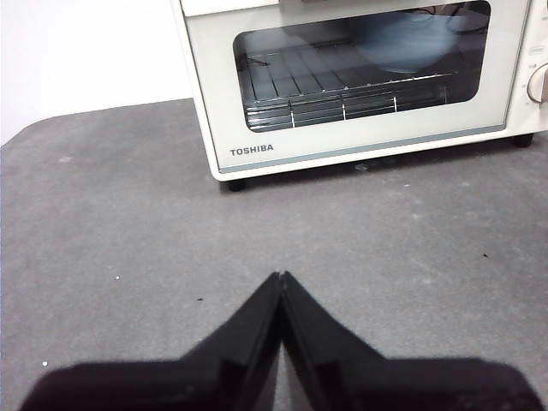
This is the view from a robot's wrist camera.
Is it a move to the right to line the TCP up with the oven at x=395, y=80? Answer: yes
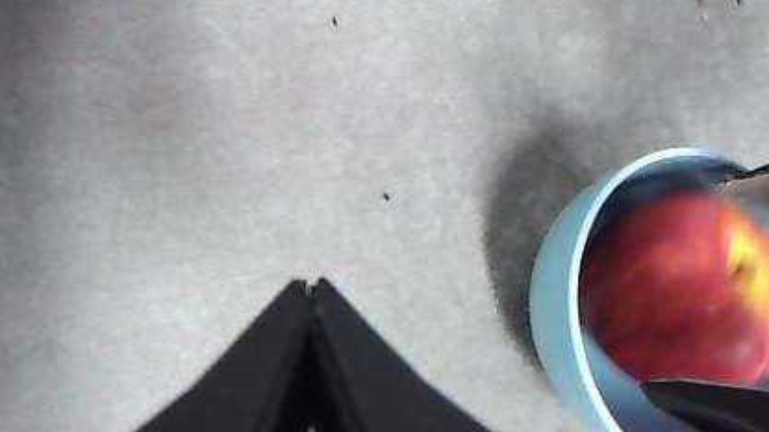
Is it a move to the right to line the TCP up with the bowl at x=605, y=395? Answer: yes
